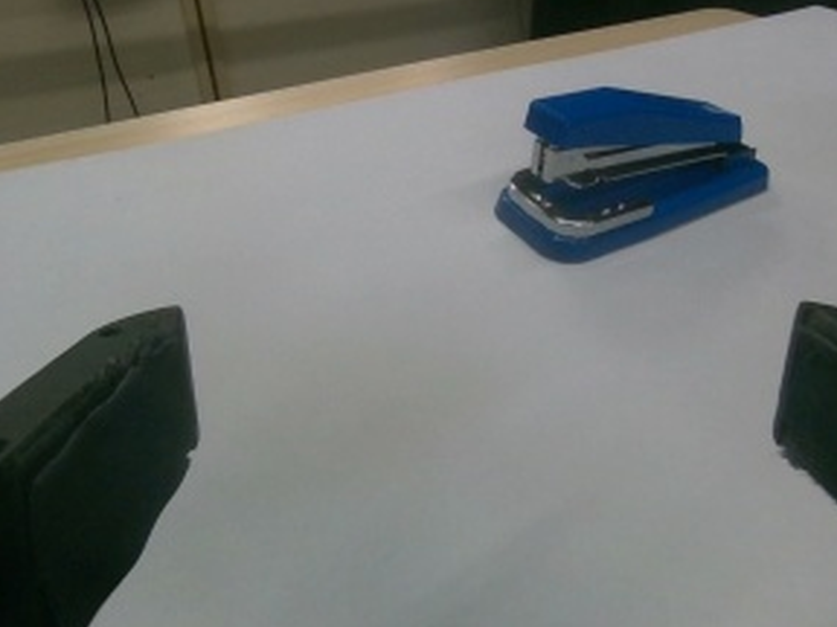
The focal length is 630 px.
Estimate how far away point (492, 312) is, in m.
0.240
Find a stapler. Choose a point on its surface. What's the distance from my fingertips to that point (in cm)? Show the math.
Where the fingertips would meet: at (475, 332), depth ≈ 11.4 cm
Stapler: at (646, 164), depth ≈ 27.7 cm
Forward = object depth - fingertip depth = 27.7 - 11.4 = 16.3 cm
Right of the fingertips ≈ 8.9 cm
Down from the fingertips ≈ -6.3 cm
Straight-line distance = √(forward² + right² + down²) = √(16.3² + 8.9² + (-6.3)²) = 19.6 cm
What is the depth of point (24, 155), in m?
0.393
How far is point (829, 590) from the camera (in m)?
0.156
